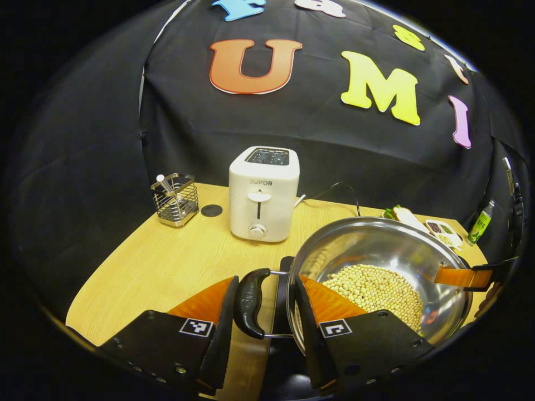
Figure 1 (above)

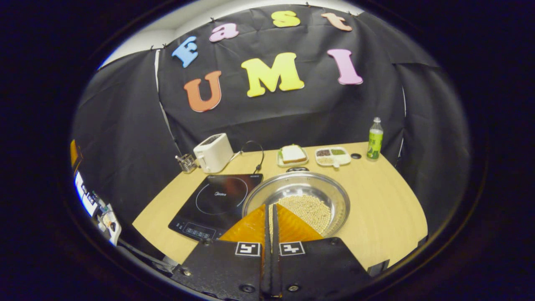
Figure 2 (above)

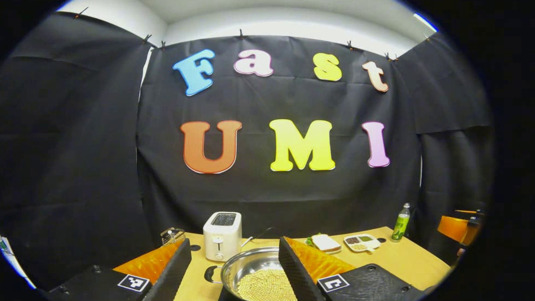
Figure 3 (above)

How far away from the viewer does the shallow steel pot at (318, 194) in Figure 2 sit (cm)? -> 38
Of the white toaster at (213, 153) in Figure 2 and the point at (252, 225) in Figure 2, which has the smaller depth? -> point at (252, 225) in Figure 2
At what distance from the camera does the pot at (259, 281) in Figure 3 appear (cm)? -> 34
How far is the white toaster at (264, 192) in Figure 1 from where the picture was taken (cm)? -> 26
